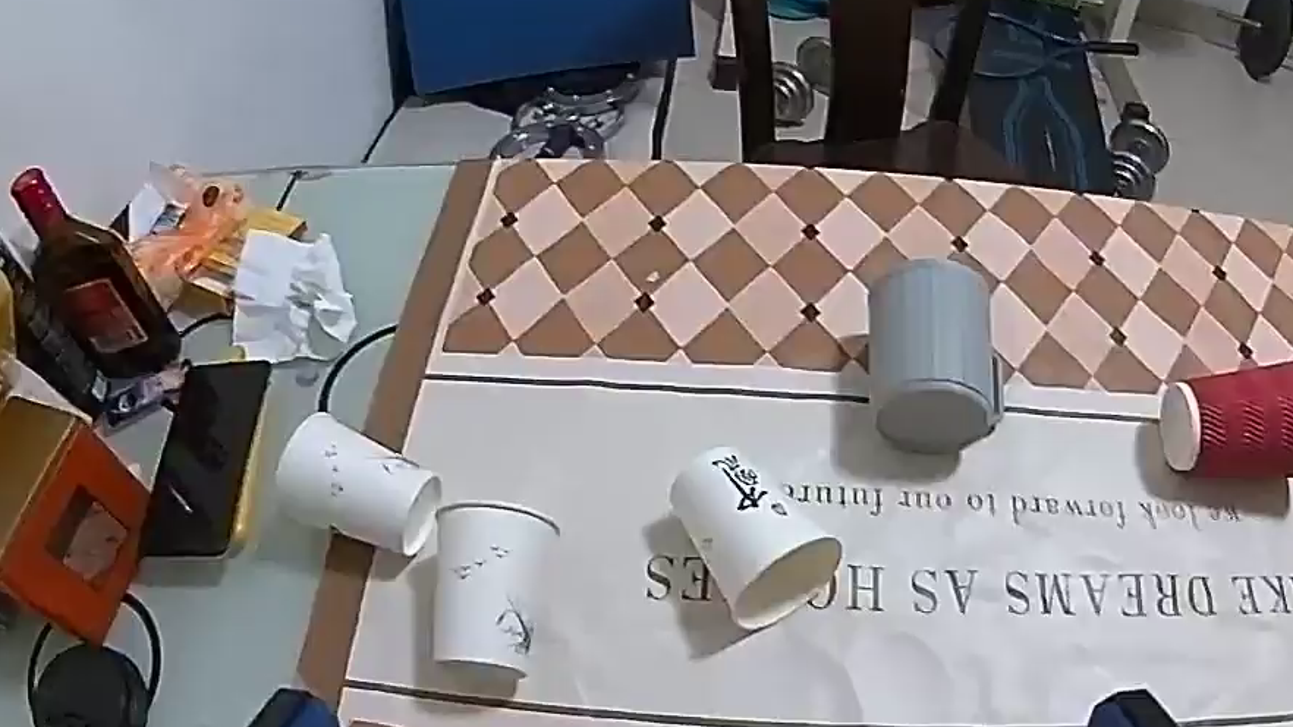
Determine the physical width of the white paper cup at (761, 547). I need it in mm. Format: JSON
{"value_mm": 60}

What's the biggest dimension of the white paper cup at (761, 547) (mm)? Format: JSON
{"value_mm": 104}

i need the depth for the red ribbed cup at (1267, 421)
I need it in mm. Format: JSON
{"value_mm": 513}

